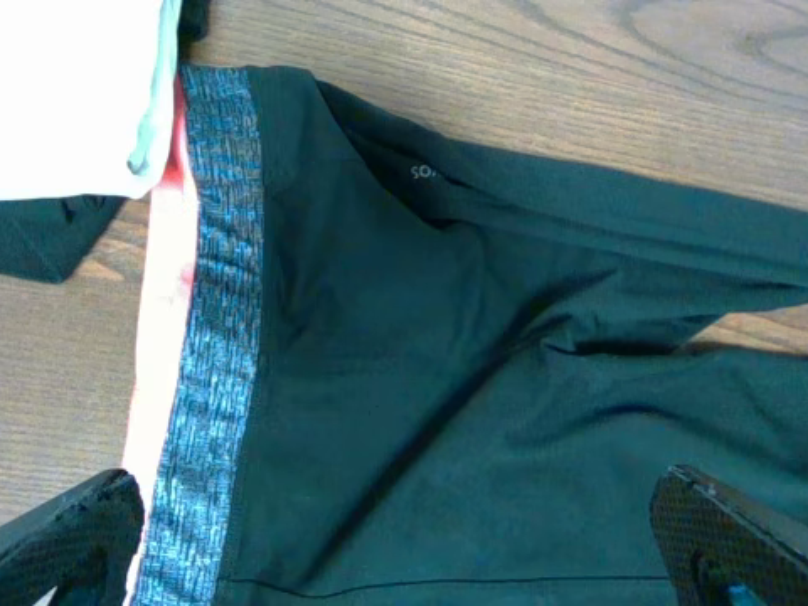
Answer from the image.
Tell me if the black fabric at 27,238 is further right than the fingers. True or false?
false

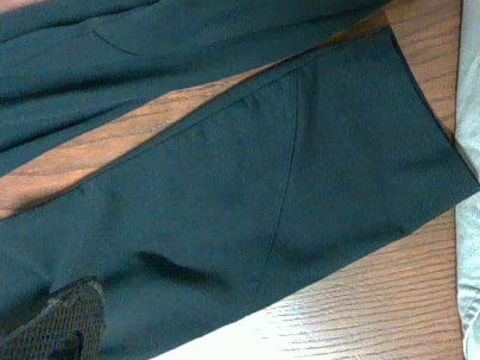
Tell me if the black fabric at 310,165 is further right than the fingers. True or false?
true

